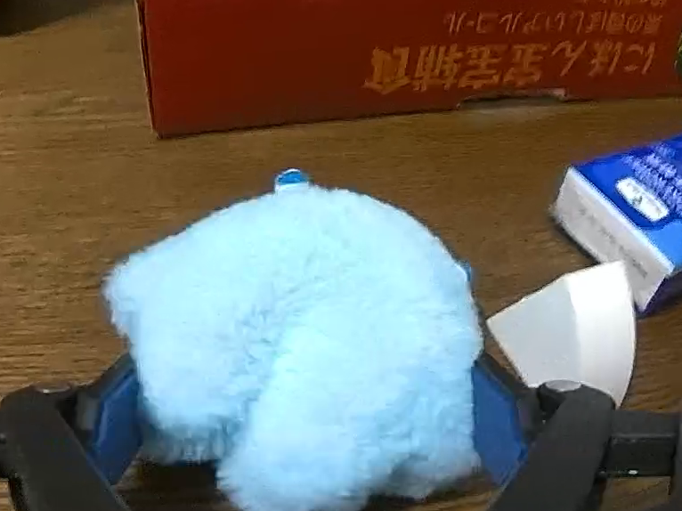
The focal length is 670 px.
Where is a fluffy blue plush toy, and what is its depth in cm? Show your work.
Pixel: (306, 335)
Endpoints: (142, 402), (471, 297)
Size in pixels = sqrt((471 - 142)^2 + (402 - 297)^2) = 345 px
Actual size ≈ 7.3 cm
Distance from the camera = focal length * actual size / size in pixels = 670 * 7.3 / 345 = 14.2 cm
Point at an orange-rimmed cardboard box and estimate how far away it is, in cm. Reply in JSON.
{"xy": [252, 45], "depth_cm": 24.5}
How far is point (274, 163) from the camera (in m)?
0.252
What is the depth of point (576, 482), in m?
0.072
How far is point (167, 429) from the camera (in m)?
0.124
